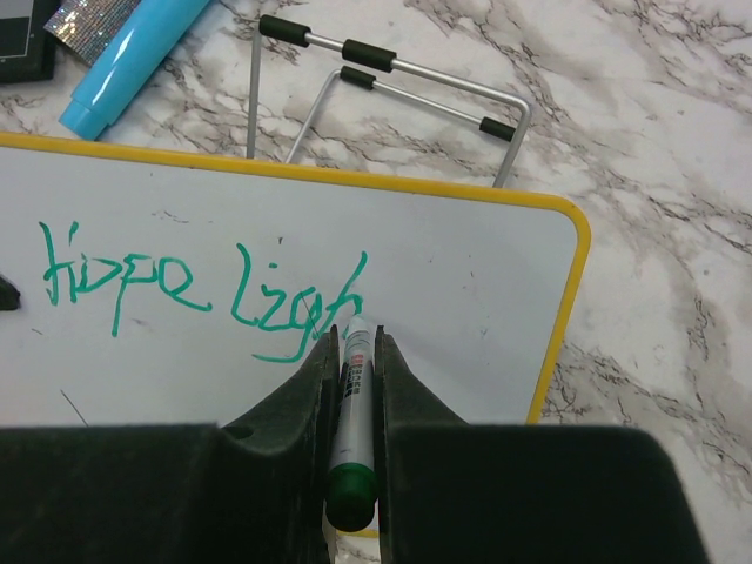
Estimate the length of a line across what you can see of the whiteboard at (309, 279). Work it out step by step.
True size ≈ 26.6 cm
Endpoints: (8, 279), (578, 279)
Size in the image = 578 - 8 = 570 px
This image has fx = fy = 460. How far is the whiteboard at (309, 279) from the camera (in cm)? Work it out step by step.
Depth = focal length * true size / size in the image = 460 * 26.6 / 570 = 21.5 cm
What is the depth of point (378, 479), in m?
0.08
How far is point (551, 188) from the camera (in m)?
0.33
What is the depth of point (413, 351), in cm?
23.2
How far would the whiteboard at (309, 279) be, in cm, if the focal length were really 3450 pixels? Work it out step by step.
Depth = focal length * true size / size in the image = 3450 * 26.6 / 570 = 161.0 cm
